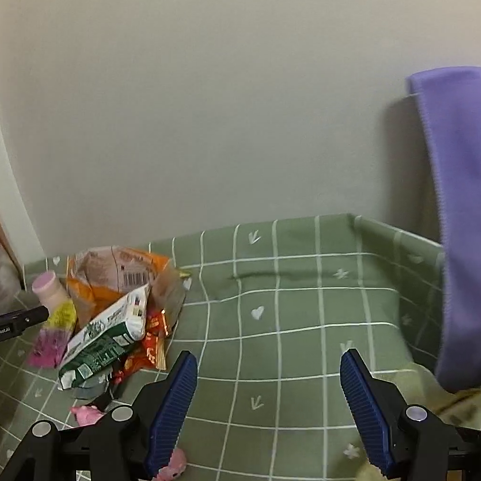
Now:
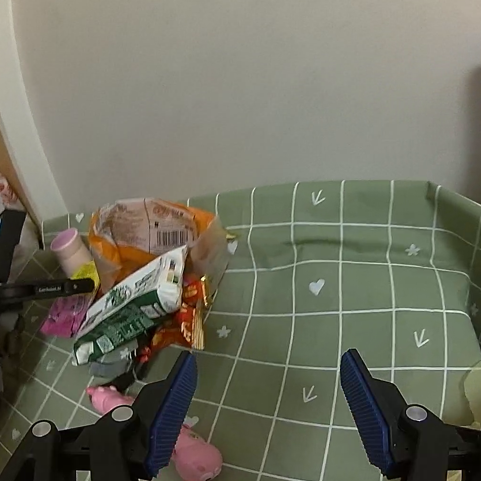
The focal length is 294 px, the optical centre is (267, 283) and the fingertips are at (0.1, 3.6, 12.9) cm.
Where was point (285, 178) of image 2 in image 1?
[226, 223]
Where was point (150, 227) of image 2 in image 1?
[118, 270]
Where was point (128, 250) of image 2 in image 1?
[101, 290]
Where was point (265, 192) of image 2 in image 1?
[211, 235]
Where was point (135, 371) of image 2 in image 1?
[112, 391]
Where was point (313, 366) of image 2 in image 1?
[259, 379]
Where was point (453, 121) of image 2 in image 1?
[369, 155]
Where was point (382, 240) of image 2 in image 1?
[313, 268]
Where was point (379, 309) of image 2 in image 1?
[311, 327]
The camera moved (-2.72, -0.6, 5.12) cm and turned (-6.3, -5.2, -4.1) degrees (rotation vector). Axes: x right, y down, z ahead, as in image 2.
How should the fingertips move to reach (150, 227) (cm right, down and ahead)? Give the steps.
Match in image 1: (118, 270)
Lens distortion: too large to triangulate
Depth ≈ 26.5 cm
Right of the camera ≈ -11.3 cm
Down from the camera ≈ -5.5 cm
From the fingertips = (right, down, depth) - fingertips = (-11.3, -5.5, 26.5) - (0.1, 3.6, 12.9) = (-11.4, -9.1, 13.6) cm
Between the fingers? no
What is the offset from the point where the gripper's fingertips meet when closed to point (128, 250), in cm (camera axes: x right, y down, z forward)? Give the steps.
Match in image 1: (101, 290)
Lens distortion: too large to triangulate
Depth ≈ 28.1 cm
Right of the camera ≈ -14.5 cm
Down from the camera ≈ -3.5 cm
From the fingertips = (right, down, depth) - fingertips = (-14.5, -3.5, 28.1) - (0.1, 3.6, 12.9) = (-14.6, -7.1, 15.2) cm
Between the fingers? no
